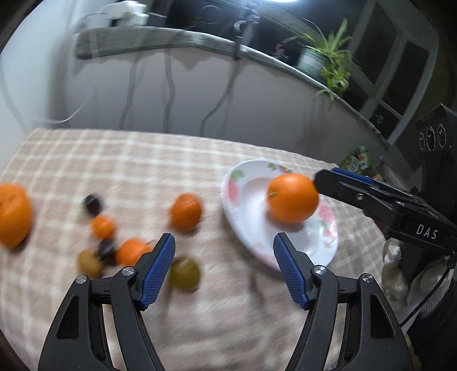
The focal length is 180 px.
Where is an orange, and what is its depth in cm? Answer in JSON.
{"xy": [292, 196], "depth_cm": 19.0}
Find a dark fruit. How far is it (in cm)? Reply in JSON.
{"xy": [92, 204], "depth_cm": 14.7}
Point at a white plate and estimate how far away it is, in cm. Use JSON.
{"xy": [245, 184], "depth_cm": 23.6}
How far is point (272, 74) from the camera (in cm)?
39.8
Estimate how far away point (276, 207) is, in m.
0.200
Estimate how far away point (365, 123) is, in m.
0.578
